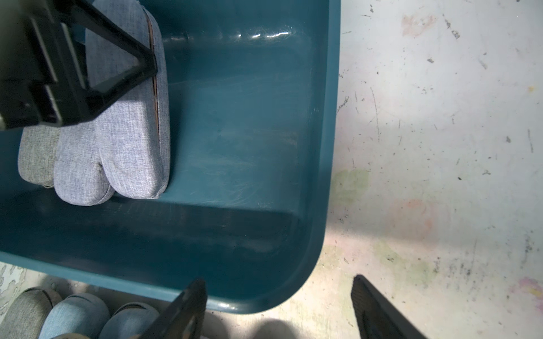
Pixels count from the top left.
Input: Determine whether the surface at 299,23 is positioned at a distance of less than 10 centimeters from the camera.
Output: no
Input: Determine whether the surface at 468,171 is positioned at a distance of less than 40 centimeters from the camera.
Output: yes
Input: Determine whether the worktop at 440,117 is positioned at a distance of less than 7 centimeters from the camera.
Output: no
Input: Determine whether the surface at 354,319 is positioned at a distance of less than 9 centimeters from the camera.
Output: no
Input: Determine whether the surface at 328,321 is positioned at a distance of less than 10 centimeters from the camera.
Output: no
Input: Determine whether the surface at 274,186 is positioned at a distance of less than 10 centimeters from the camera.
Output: no
